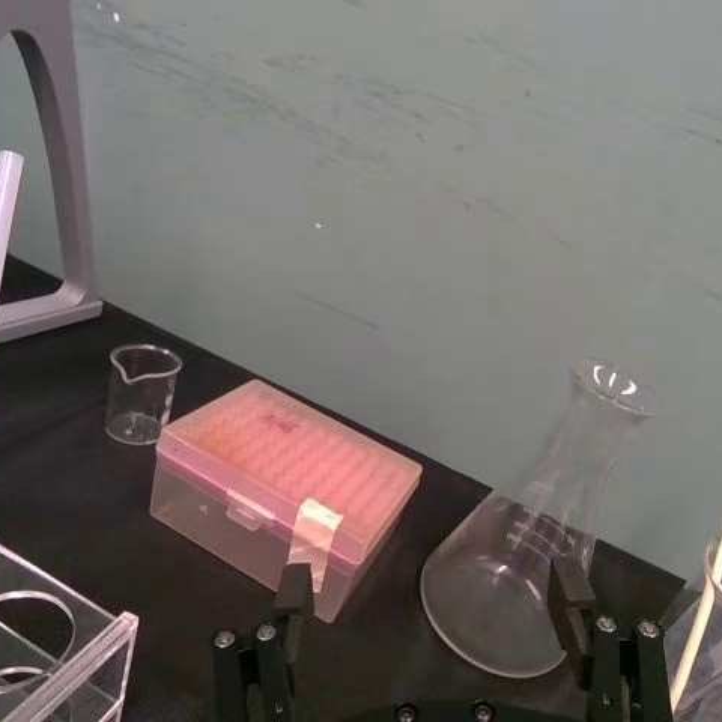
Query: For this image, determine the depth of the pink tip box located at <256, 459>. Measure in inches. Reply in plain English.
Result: In camera coordinates, the pink tip box located at <256, 459> has a depth of 11.6 in.
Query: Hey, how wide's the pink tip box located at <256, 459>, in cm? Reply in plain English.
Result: The width of the pink tip box located at <256, 459> is 11.7 cm.
